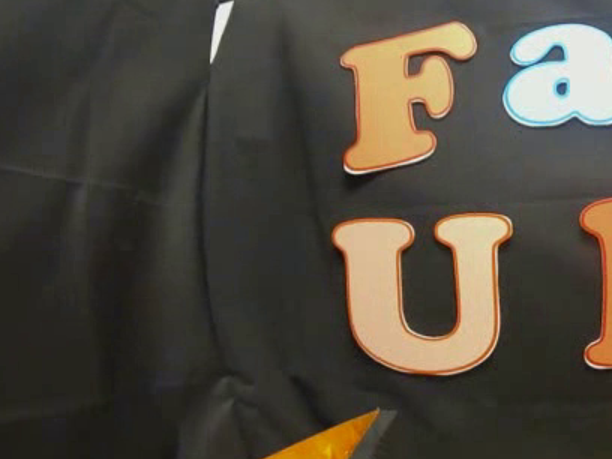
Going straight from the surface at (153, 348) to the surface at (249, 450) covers 314 mm.
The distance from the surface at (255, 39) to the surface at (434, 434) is 1018 mm.
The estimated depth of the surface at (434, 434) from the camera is 742 mm.
